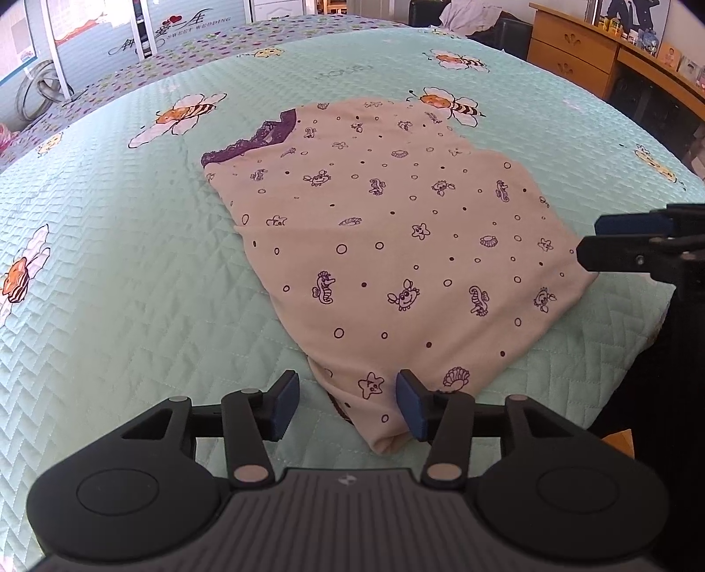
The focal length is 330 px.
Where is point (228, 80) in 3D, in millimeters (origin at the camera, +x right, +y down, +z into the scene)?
(-225, -411, 486)

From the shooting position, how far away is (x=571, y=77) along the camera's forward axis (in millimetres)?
891

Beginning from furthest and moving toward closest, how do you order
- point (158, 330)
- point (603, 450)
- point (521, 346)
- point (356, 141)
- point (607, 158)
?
point (607, 158) > point (356, 141) > point (158, 330) > point (521, 346) > point (603, 450)

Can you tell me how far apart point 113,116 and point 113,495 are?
0.73m

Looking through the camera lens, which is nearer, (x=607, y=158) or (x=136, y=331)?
(x=136, y=331)

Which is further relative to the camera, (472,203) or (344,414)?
(472,203)

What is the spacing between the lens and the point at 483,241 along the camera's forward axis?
19.3cm

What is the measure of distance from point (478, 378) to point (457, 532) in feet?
0.40

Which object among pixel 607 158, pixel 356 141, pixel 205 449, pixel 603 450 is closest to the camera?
pixel 603 450

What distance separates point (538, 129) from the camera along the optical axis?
347 mm

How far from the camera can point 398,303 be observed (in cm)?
17.0

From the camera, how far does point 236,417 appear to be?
84mm

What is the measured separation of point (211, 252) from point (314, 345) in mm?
112

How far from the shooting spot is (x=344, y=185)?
22.5 cm

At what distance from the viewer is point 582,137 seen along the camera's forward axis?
35.2 cm

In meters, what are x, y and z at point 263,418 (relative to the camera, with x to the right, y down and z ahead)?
(-0.026, 0.037, 0.094)

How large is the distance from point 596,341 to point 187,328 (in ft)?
0.86

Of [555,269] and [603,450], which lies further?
[555,269]

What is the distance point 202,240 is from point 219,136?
18.7 cm

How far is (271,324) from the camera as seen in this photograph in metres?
0.18

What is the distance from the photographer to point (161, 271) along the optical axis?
0.21 m

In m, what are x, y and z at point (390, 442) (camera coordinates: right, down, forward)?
(0.019, 0.065, 0.138)

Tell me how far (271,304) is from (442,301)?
0.319ft
